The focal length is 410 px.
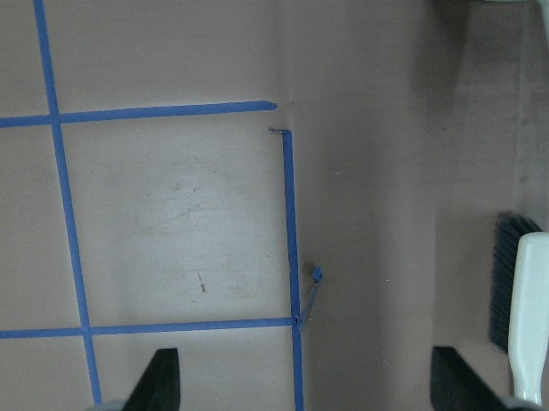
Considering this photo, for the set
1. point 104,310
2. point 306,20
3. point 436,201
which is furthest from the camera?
point 104,310

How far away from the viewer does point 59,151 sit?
1.437ft

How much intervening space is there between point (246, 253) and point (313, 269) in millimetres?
77

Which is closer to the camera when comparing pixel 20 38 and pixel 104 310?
pixel 20 38

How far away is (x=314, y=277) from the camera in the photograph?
455mm

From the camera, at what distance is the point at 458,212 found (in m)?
0.441

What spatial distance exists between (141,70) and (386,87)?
25.1 cm

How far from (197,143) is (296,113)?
0.354 ft

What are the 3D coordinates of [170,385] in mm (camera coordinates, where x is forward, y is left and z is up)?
(132, 33, -58)

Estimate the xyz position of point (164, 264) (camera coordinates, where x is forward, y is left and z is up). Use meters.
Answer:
(0.458, 0.122, -0.066)

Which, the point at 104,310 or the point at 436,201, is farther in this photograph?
the point at 104,310

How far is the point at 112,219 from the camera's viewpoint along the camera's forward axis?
45.0 cm

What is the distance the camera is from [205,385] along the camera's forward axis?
483 mm

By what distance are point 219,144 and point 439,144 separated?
0.229 m

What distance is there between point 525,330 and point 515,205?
5.04 inches

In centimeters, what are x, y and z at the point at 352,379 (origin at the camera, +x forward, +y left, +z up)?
(47.8, -9.1, -20.2)

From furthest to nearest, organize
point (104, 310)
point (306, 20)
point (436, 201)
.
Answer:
point (104, 310)
point (436, 201)
point (306, 20)

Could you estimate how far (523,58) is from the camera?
1.351ft

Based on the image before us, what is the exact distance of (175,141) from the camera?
434 millimetres

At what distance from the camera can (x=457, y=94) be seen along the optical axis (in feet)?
1.376

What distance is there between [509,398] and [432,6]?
17.46 inches

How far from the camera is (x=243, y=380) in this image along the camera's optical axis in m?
0.481

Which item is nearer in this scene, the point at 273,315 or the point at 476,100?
the point at 476,100
